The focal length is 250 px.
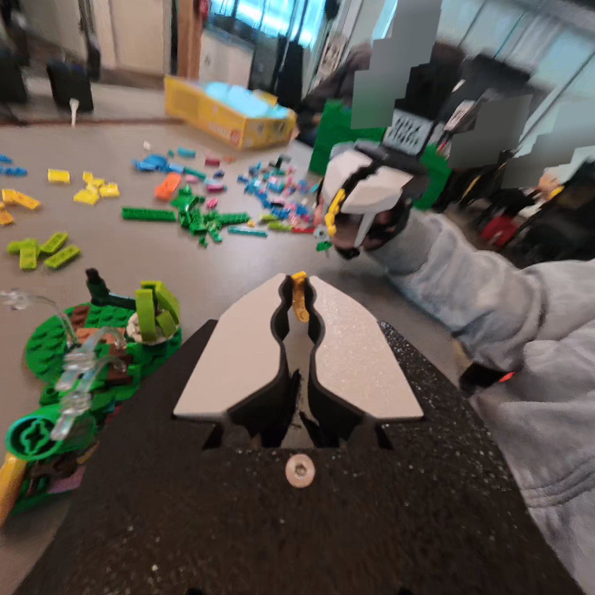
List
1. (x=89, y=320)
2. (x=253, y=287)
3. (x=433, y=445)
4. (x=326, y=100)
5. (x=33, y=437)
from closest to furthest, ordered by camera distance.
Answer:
(x=433, y=445), (x=33, y=437), (x=89, y=320), (x=253, y=287), (x=326, y=100)

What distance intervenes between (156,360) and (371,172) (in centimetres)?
22.2

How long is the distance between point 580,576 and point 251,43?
5.952m

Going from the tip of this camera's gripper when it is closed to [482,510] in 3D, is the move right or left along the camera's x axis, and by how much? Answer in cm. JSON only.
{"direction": "right", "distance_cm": 3.5}

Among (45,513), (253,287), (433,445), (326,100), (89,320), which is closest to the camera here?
(433,445)

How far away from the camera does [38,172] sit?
257mm

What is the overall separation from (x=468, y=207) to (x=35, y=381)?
17.113ft

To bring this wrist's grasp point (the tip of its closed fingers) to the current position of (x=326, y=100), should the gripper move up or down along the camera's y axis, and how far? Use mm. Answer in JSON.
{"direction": "up", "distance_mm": 1380}

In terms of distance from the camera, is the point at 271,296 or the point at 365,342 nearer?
the point at 365,342

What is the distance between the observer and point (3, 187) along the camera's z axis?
226 millimetres

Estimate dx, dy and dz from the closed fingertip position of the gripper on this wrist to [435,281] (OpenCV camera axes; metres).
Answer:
(0.165, -0.010, 0.157)

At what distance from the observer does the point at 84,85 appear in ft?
1.246

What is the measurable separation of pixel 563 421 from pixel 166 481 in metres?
0.290

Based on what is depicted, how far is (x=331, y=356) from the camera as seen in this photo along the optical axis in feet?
0.262

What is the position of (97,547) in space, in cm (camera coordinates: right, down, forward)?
(-3.2, 4.0, 4.0)

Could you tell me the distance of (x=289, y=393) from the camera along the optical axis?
17.9cm

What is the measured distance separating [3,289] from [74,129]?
31.4 cm

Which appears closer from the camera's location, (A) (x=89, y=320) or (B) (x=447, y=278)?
(A) (x=89, y=320)

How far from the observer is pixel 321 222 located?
0.711 feet

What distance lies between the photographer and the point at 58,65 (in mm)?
357

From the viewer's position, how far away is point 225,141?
522 millimetres

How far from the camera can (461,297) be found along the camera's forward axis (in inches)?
11.42

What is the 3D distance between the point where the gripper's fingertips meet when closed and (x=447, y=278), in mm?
233

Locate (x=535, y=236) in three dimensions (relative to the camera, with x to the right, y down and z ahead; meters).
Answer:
(2.108, -0.537, 2.213)

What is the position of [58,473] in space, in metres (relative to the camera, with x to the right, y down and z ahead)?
(-0.091, 0.067, 0.095)

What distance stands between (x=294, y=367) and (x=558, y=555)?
214 millimetres
